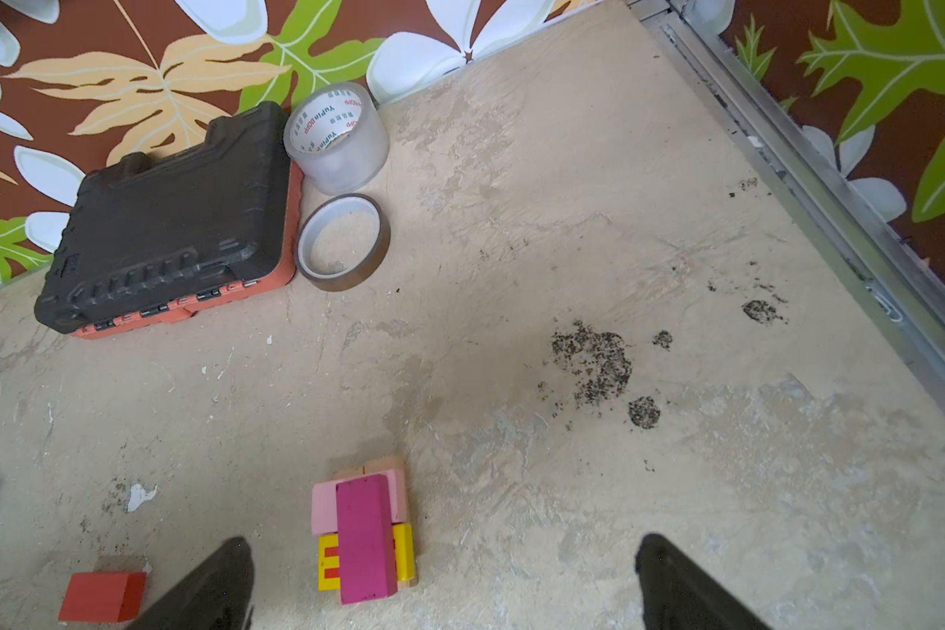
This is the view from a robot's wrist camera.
horizontal and vertical gripper correction for the black case at pixel (174,226): 9.7 inches to the left / 0.5 inches up.
horizontal and vertical gripper correction for the red block at pixel (102,594): 10.0 inches to the left / 8.0 inches down.
the black case at pixel (174,226) offset from fingertips along pointing direction: 12.1 inches.
